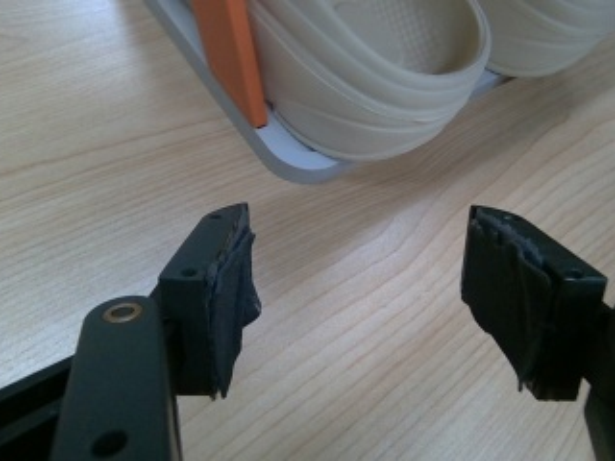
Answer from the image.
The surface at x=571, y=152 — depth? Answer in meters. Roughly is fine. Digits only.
0.24
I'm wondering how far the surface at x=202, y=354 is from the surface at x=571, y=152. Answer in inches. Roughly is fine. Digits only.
10
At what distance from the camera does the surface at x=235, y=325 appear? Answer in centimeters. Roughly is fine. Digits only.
9
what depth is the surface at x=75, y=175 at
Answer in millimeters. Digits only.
164
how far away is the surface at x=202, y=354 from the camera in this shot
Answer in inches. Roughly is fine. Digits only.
3
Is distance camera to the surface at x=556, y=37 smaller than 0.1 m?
No.
